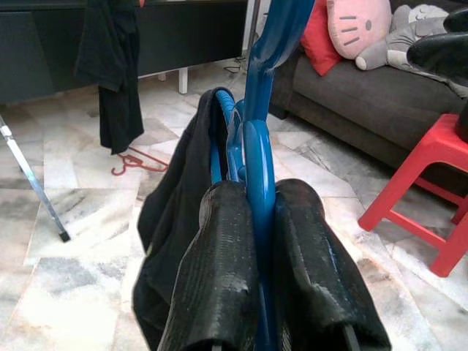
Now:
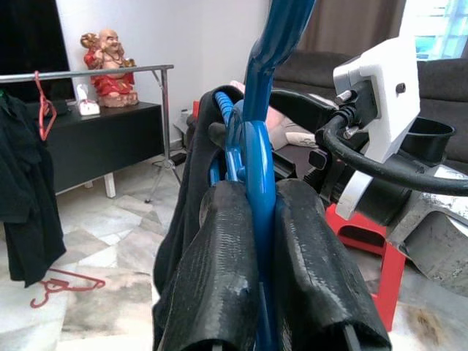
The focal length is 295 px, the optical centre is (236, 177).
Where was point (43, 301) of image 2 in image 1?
[121, 171]
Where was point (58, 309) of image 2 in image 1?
[133, 181]
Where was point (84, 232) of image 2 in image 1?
[156, 120]
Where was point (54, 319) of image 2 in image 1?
[130, 188]
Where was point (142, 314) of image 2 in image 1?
hidden
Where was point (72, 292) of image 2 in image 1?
[145, 169]
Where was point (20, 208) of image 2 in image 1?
[113, 77]
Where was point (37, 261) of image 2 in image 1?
[121, 134]
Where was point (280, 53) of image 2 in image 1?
on the gripper
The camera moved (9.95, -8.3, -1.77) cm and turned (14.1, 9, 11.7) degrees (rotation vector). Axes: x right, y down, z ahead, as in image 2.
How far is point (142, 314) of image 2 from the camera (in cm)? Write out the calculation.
In image 1: hidden, so can't triangulate
Depth by eye: about 101.5 cm
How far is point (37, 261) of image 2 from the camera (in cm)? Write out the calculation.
In image 1: (121, 134)
Lens distortion: small
With the camera's turn undone = (121, 134) rotated by (-14.1, -9, -11.7) degrees = (64, 237)
Shift in x = 64 - 37 = 27 px
Pixels from centre = 64 - 236 = -172 px
Depth = (focal length * move right - pixels from centre * move ahead) / shift = (295 * 9.95 - (-172) * (-1.77)) / 27 = (2935.25 - 304.44) / 27 = 2630.81 / 27 = 97.4 cm
